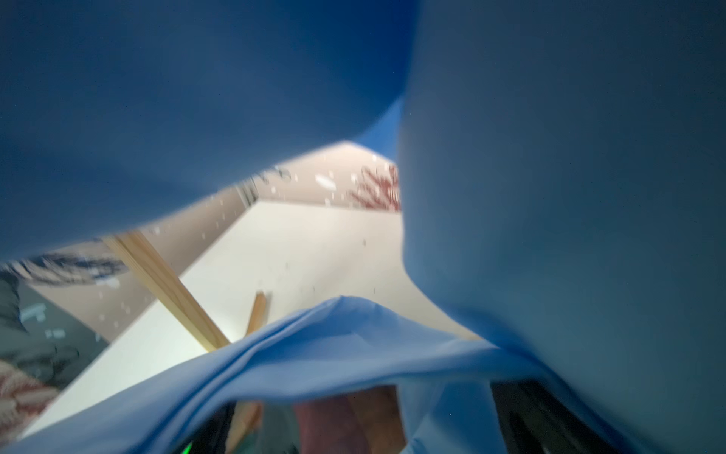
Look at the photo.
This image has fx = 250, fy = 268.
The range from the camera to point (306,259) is 573 millimetres.
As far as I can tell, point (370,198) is 715 millimetres from the camera.
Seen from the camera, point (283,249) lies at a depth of 610 millimetres.
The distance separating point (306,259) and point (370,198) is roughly 250 millimetres.
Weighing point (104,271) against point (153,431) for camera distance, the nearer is point (153,431).
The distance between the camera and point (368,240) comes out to 597 millimetres.
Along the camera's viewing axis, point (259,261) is 587 millimetres out.
